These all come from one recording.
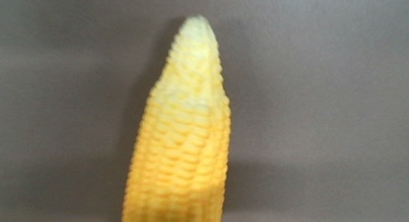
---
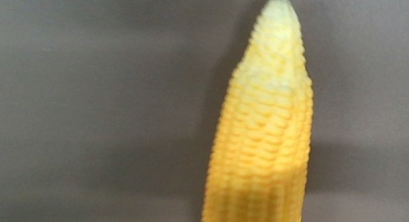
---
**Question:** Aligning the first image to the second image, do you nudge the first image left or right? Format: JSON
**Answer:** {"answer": "right"}

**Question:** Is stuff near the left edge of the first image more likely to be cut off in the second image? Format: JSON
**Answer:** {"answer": "no"}

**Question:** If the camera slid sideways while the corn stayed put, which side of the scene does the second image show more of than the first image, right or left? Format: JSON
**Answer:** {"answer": "left"}

